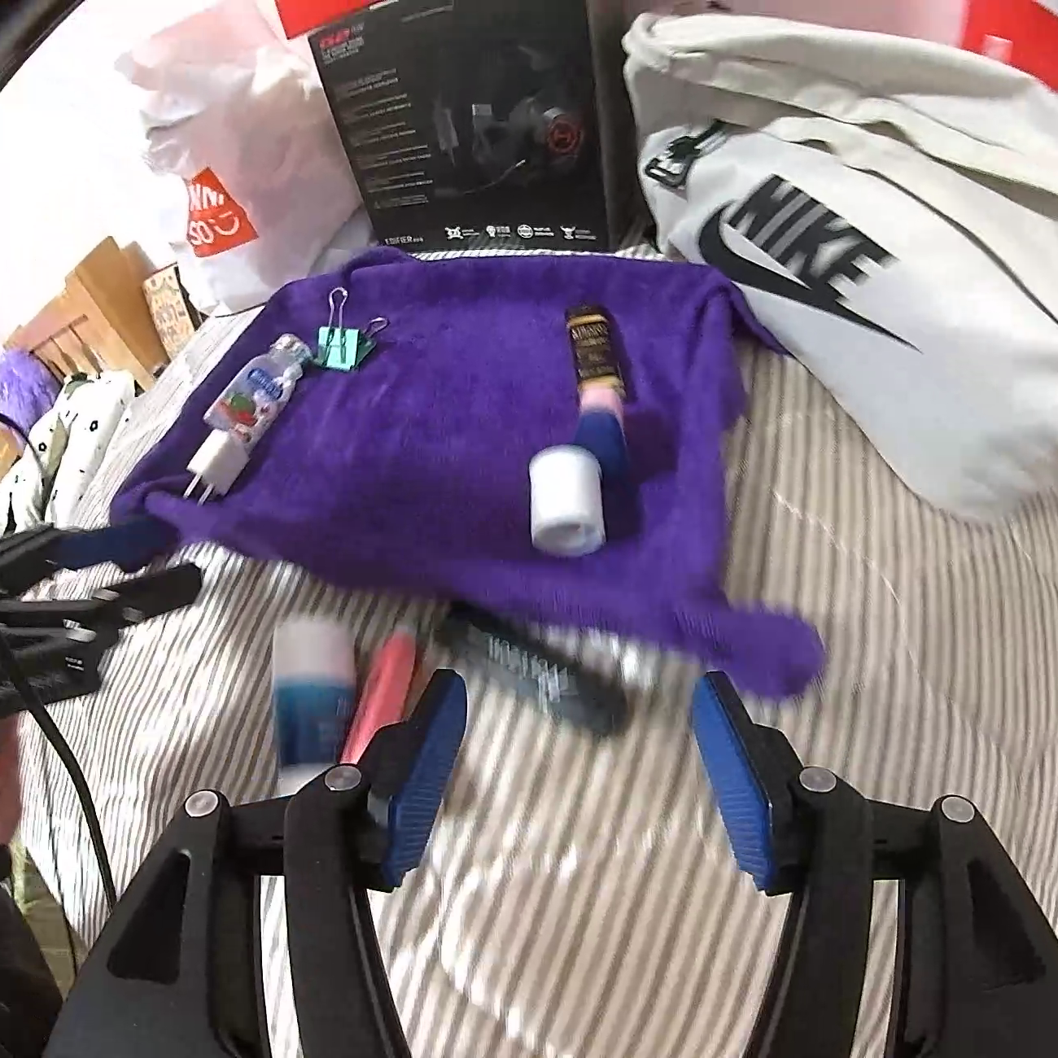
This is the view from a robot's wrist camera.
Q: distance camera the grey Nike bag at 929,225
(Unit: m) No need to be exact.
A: ~0.13m
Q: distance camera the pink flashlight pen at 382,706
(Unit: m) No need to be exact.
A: ~0.16m
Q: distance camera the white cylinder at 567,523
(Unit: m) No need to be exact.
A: ~0.19m
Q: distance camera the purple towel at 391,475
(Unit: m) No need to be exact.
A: ~0.24m
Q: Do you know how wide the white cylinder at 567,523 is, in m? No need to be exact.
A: ~0.03m
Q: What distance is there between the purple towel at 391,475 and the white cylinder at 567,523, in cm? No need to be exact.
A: ~11cm
